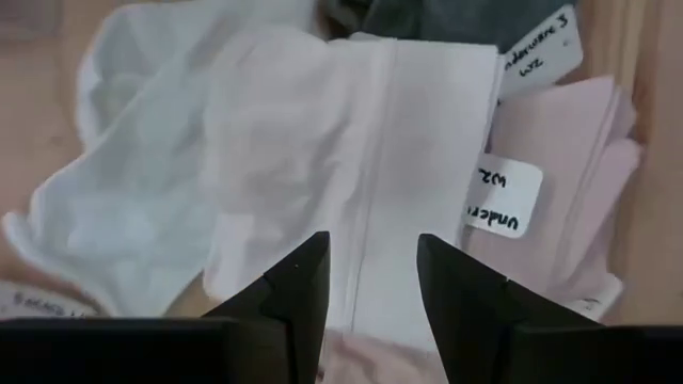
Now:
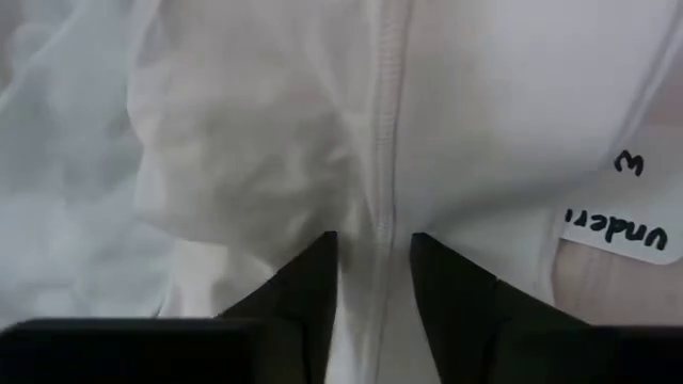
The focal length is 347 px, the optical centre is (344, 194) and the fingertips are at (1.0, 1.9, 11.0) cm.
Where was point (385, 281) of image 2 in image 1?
[361, 251]
